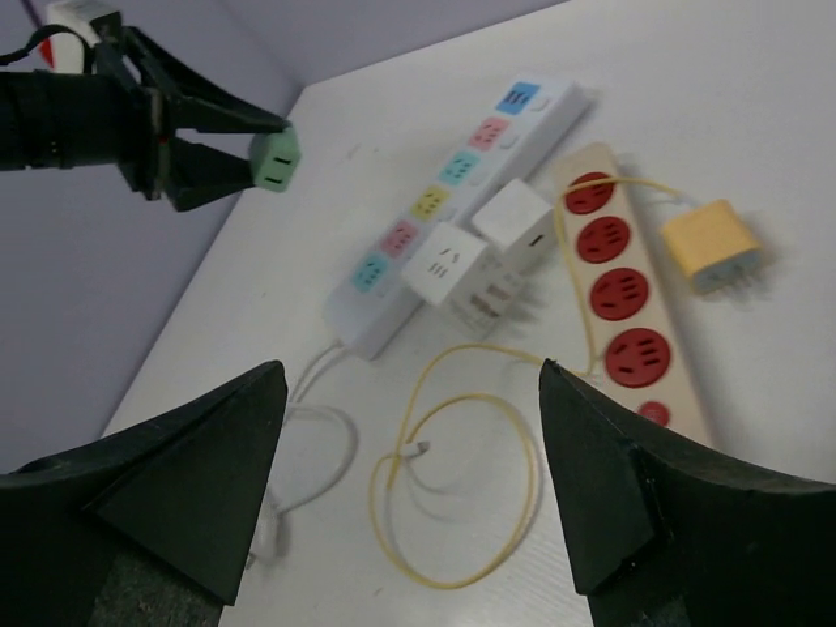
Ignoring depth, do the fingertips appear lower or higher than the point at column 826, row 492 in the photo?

Higher.

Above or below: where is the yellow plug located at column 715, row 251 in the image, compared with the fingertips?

Above.

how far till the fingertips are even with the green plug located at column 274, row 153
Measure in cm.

24.7 cm.

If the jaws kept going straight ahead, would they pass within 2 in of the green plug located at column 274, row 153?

No.

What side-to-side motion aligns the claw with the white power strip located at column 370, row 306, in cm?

4.7 cm left.

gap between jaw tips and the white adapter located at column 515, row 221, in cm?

26.9 cm.

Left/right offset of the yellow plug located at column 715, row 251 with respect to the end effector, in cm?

16.8 cm right.

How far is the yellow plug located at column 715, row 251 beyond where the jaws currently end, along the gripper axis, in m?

0.133 m.

